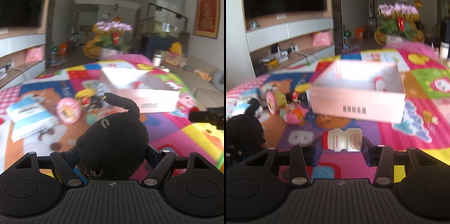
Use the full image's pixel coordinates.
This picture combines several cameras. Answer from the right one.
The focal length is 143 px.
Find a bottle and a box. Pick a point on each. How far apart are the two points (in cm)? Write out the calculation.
Bottle: at (342, 142), depth ≈ 12.1 cm
Box: at (358, 106), depth ≈ 28.2 cm
Offset in the image plane ≈ 4.4 cm
Depth offset = 28.2 − 12.1 = 16.1 cm
Distance = √(offset in the image plane² + depth offset²) = √(4.4² + 16.1²) = 16.7 cm
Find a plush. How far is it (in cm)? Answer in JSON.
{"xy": [242, 127], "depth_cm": 17.3}
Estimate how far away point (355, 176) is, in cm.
19.3
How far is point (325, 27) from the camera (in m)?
2.095
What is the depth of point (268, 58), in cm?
144.5
